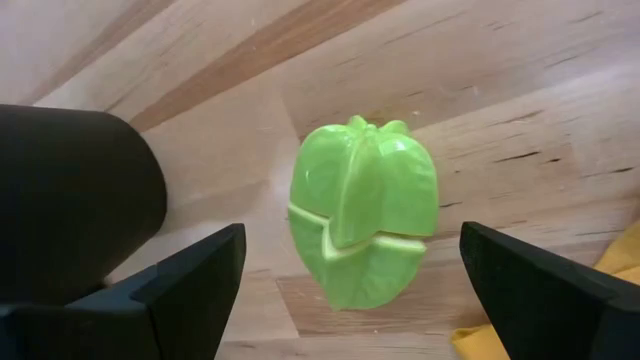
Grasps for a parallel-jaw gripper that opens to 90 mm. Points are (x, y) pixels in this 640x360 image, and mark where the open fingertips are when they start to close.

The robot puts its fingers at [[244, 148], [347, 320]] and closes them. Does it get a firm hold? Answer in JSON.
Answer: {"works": false, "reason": "slips"}

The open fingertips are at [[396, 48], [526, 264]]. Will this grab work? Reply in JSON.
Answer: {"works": false, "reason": "slips"}

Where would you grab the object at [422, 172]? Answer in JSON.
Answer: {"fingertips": [[281, 190], [463, 233]]}

